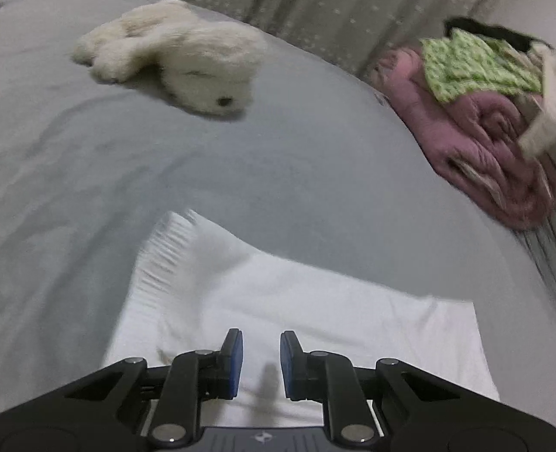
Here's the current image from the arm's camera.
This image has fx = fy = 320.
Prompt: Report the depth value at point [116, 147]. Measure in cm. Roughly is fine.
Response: 25 cm.

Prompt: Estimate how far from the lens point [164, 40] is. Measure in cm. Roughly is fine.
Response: 31 cm.

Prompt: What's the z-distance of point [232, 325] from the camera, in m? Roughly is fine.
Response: 0.18 m.

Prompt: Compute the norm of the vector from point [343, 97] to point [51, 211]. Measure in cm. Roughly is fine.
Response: 80 cm.

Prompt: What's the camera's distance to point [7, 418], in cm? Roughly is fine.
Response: 4 cm.

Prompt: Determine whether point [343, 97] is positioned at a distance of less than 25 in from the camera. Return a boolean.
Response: False

